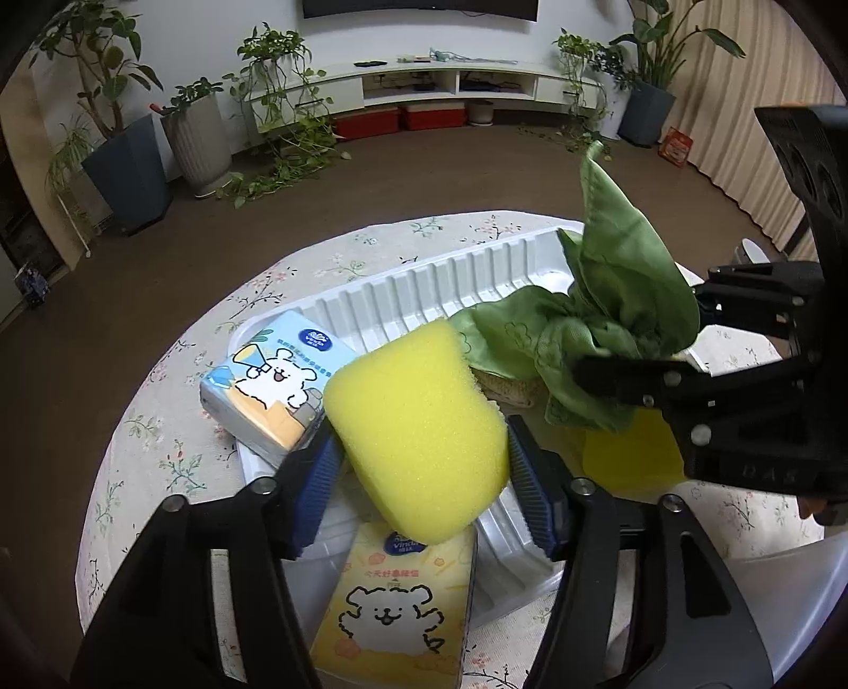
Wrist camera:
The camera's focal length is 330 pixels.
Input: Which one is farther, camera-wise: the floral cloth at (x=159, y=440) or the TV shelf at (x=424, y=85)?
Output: The TV shelf
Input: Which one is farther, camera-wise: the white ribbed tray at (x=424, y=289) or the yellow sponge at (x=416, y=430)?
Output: The white ribbed tray
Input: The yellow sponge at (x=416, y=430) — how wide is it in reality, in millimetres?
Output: 51 millimetres
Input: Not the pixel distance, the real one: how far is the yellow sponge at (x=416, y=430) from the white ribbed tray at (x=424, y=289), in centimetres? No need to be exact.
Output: 13 centimetres
